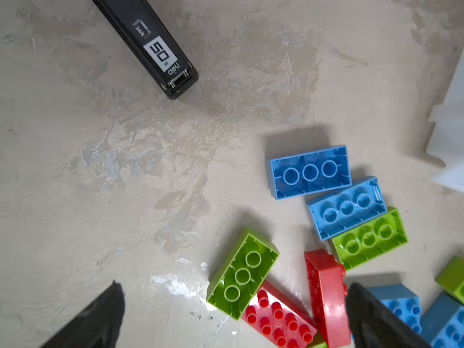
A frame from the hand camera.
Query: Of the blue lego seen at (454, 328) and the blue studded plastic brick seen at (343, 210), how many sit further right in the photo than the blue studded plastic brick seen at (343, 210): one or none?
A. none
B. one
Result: B
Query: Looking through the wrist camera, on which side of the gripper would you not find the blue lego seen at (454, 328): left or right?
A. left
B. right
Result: A
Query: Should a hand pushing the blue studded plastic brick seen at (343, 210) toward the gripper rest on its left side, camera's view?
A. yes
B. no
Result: B
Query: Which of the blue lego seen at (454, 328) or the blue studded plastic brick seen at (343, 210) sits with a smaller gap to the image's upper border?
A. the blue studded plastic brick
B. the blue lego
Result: A
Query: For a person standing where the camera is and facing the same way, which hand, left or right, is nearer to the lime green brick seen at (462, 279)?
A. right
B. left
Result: A
